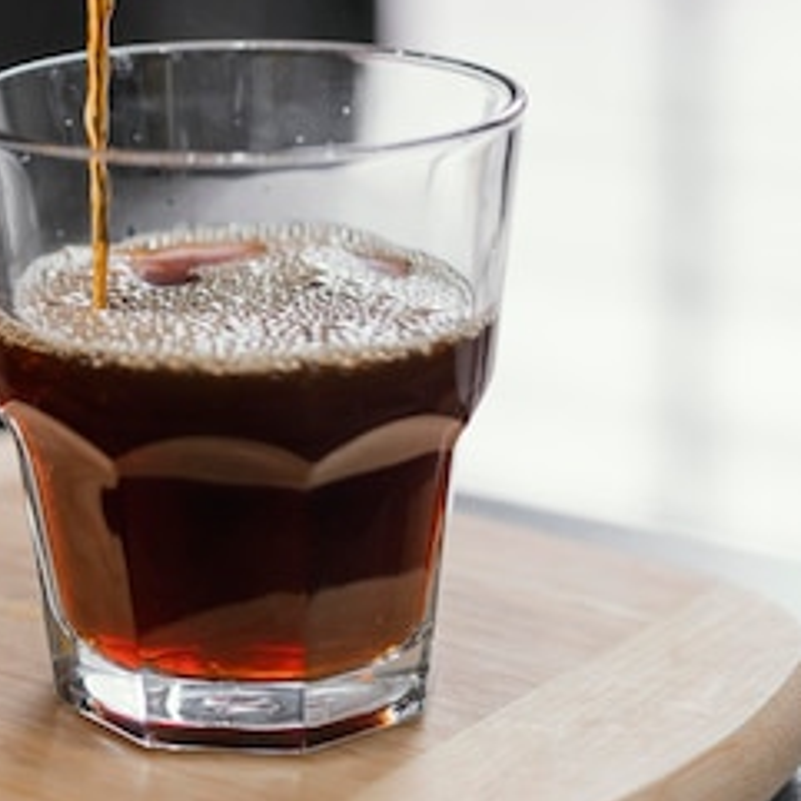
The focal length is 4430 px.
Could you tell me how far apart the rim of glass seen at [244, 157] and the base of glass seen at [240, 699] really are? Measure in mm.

distance from the rim of glass seen at [244, 157] to the base of glass seen at [240, 699] is roughly 79 mm

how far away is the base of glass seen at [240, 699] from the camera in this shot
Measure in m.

The range from the camera to the base of glass seen at [240, 699] is 0.615 m.

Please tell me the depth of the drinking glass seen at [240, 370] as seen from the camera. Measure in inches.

In camera coordinates, the drinking glass seen at [240, 370] has a depth of 23.6 in.

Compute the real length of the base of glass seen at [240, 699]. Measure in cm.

Based on the photo, the length of the base of glass seen at [240, 699] is estimated at 5.0 cm.

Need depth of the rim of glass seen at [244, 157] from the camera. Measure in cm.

The depth of the rim of glass seen at [244, 157] is 59.2 cm.

